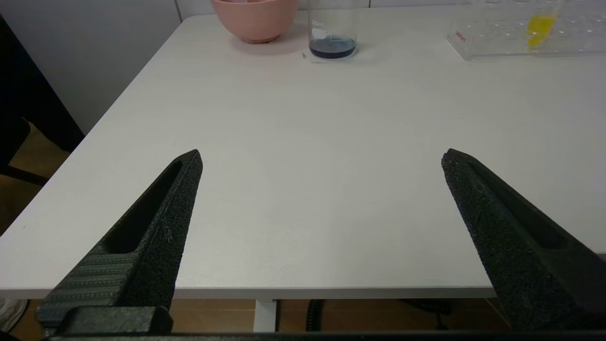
3D distance between the spot at (350, 210) and the spot at (39, 166)	1.688 m
depth at the spot at (186, 161)	0.109 m
the spot at (382, 166) camera range	0.299 m
3D dist the spot at (51, 323) to the spot at (382, 166)	0.274 m
